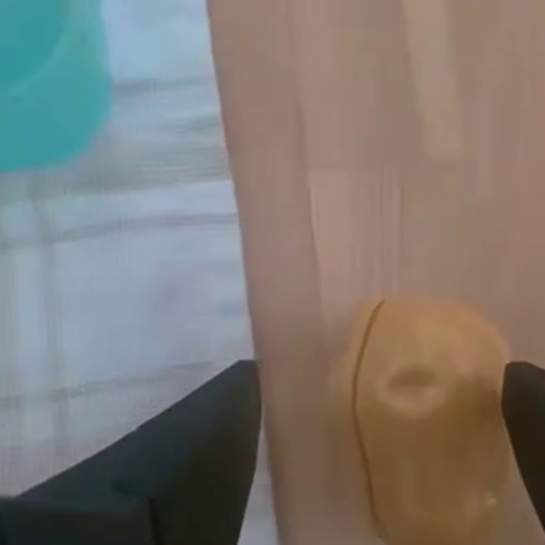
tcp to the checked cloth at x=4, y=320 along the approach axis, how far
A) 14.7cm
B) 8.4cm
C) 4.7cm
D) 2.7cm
D
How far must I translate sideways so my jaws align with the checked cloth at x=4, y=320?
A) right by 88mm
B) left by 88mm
B
